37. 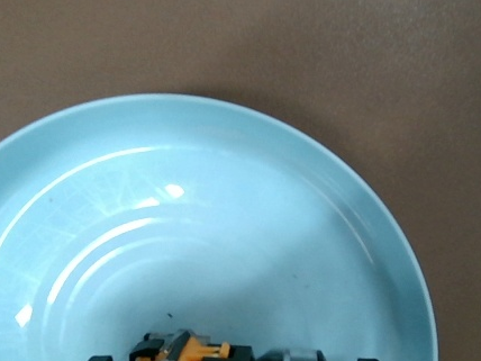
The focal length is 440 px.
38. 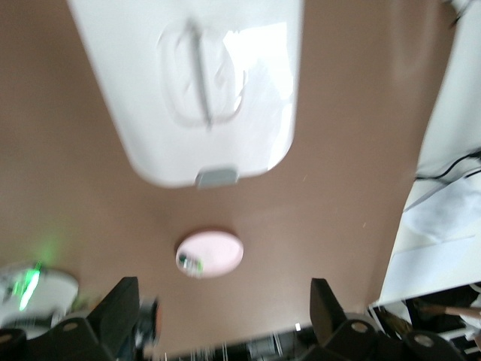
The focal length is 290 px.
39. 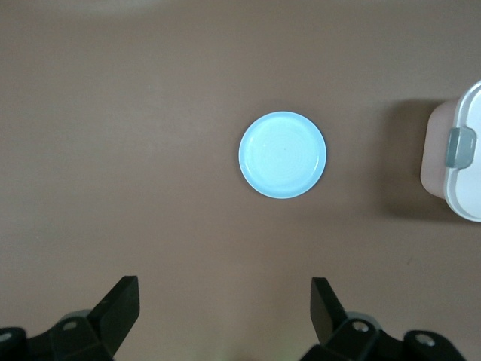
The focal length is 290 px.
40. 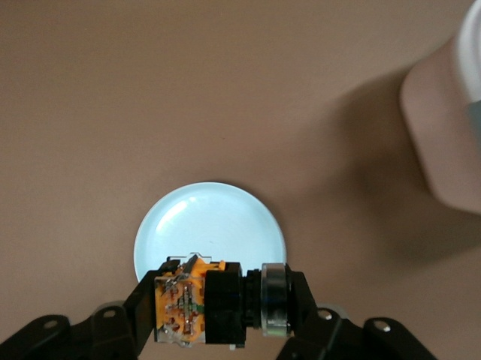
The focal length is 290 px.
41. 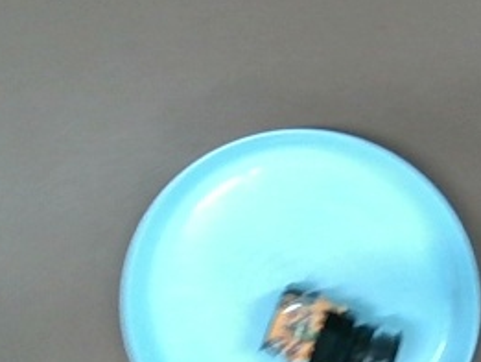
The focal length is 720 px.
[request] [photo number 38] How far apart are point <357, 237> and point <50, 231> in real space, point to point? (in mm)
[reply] 832 millimetres
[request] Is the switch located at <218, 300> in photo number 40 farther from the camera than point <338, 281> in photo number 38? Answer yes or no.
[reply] no
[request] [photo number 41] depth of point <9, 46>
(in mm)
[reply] 398 millimetres
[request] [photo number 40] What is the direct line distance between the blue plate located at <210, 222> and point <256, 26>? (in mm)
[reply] 258 millimetres
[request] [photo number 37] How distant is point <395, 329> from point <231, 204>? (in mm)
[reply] 73 millimetres
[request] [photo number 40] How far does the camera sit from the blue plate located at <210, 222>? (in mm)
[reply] 368 millimetres
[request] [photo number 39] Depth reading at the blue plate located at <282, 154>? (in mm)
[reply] 635 millimetres
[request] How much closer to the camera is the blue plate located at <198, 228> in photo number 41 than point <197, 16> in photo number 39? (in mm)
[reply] 241 millimetres
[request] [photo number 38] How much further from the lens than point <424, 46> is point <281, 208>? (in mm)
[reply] 221 millimetres
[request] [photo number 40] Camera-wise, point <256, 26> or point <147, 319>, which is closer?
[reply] point <147, 319>
